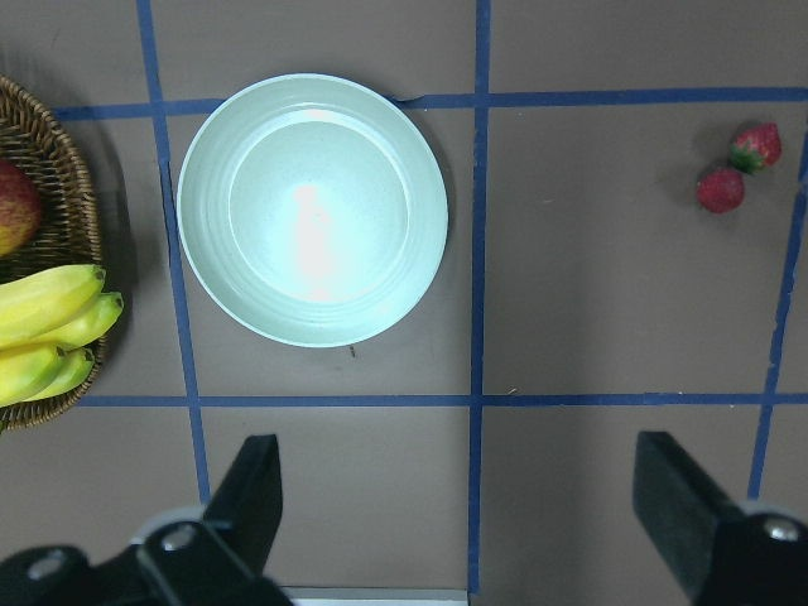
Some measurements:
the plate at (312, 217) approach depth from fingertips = 299 mm
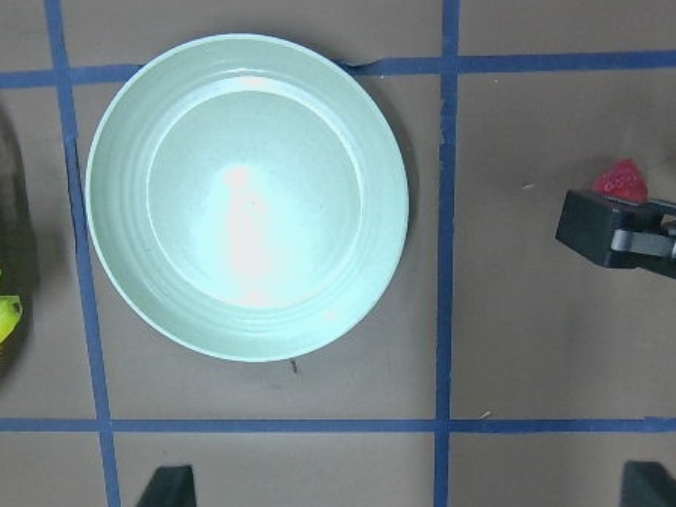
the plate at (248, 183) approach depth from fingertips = 297 mm
